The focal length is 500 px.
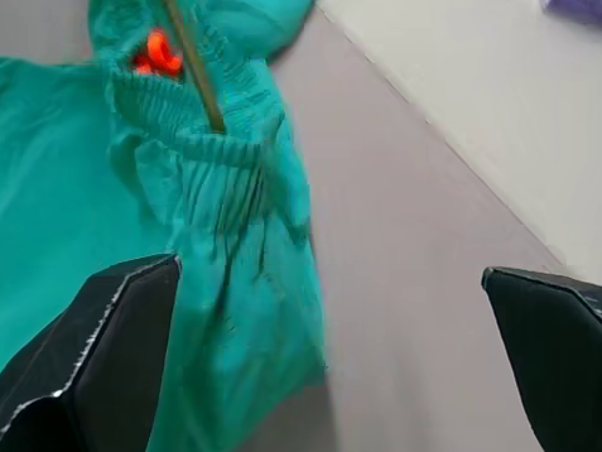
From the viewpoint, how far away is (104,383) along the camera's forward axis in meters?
0.063

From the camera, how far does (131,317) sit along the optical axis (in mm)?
73

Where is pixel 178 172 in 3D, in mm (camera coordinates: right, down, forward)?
(-45, -20, 186)

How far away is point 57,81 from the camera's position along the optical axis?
317 mm

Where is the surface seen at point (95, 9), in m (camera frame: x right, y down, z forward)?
(-0.121, -0.127, 0.295)

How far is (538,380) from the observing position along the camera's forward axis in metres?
0.083

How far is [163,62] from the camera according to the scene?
10.81 inches

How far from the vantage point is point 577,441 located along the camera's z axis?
7.2cm

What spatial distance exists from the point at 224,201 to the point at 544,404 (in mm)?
125

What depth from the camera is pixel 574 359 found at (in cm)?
7.2

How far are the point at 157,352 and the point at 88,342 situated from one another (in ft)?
0.078

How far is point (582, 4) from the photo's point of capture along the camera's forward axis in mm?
460

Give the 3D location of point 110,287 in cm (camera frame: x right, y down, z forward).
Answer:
(-2.8, 0.9, 7.4)

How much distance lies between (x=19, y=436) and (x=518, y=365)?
80 mm

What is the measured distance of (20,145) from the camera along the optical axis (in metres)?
0.298

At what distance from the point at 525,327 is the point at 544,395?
1.2 cm
